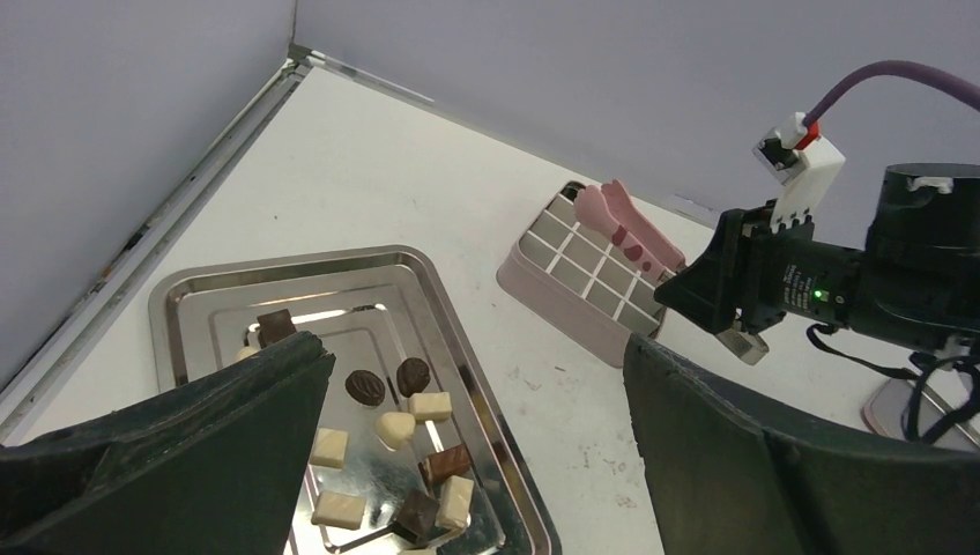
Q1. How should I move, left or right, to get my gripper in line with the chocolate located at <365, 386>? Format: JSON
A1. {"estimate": "left"}

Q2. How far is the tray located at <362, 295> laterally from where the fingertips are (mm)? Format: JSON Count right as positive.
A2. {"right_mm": -120}

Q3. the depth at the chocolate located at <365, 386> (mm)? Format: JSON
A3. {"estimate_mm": 423}

